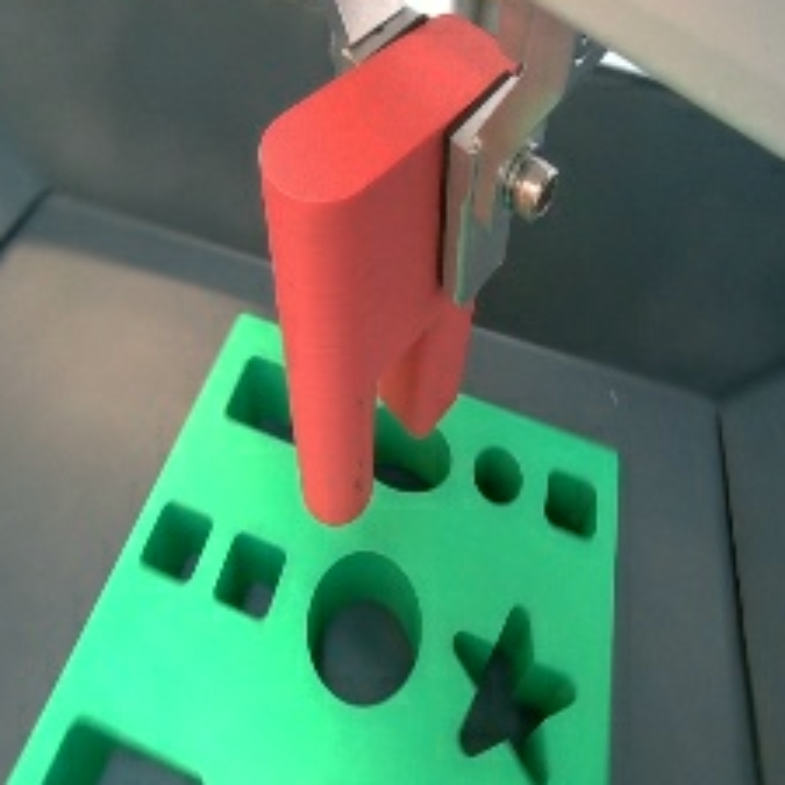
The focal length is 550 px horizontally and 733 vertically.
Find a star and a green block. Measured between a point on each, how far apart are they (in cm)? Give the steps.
Star: at (514, 696), depth: about 28.0 cm
Green block: at (204, 654), depth: about 23.9 cm
Offset in the image plane: about 15.0 cm
Depth offset = 28.0 - 23.9 = 4.1 cm
Distance = sqrt(offset in the image plane^2 + depth offset^2) = sqrt(15.0^2 + 4.1^2) = 15.6 cm
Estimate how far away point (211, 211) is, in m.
0.417
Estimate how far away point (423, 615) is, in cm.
25.4
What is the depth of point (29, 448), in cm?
33.5
